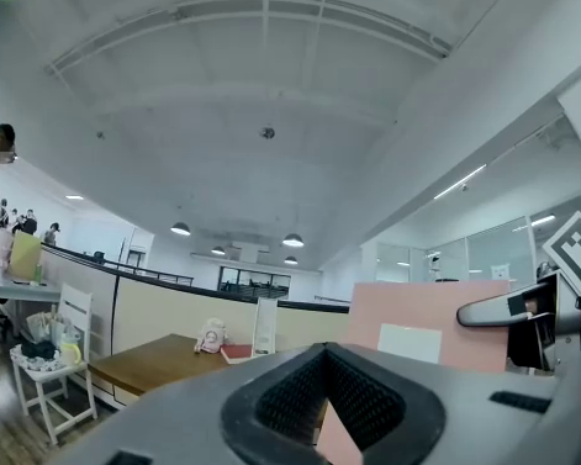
line length the folder located at (418, 328) to the point at (343, 146) - 336 centimeters.
measured depth of the folder located at (418, 328) - 18 centimeters.
the file holder located at (265, 326) depth - 76 centimeters.
